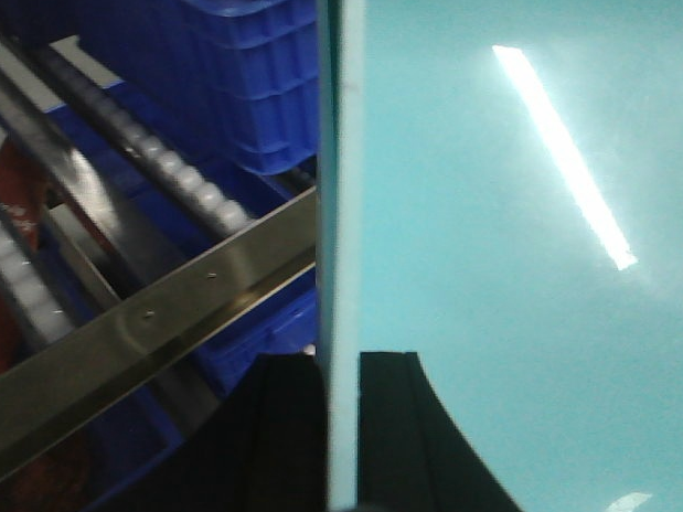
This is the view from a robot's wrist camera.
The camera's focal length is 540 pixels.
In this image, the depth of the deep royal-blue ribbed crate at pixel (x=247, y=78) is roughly 47 cm.
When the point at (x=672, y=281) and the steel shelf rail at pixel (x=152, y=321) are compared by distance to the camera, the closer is the point at (x=672, y=281).
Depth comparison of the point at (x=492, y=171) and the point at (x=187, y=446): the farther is the point at (x=492, y=171).
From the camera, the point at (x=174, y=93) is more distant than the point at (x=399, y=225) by 40 cm.
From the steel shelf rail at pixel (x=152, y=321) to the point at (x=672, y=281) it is 36 cm.
